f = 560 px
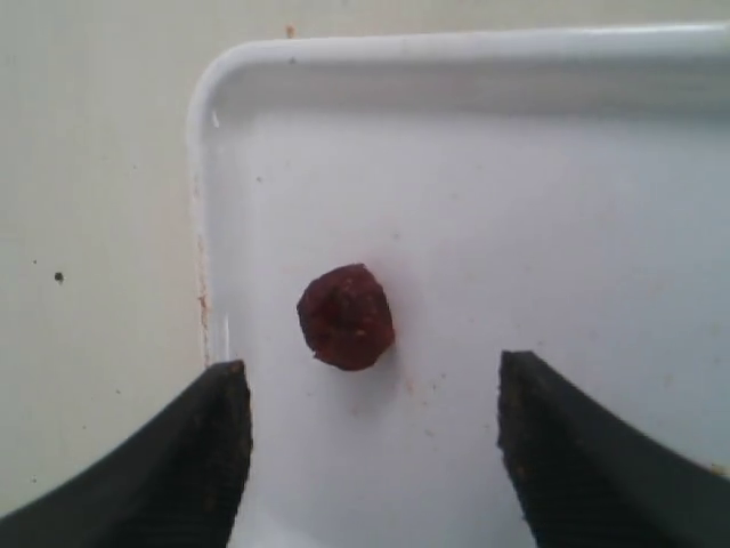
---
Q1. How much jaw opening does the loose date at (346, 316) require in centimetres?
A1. 2.6 centimeters

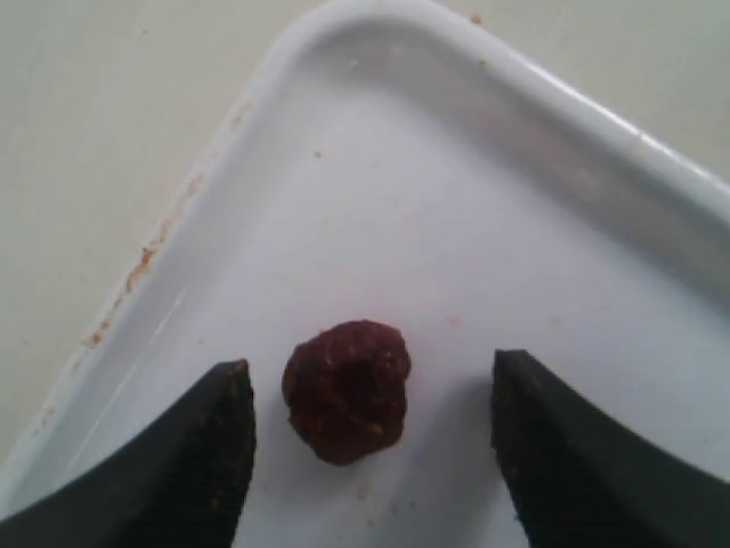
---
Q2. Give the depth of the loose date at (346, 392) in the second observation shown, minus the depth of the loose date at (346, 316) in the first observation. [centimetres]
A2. -4.0 centimeters

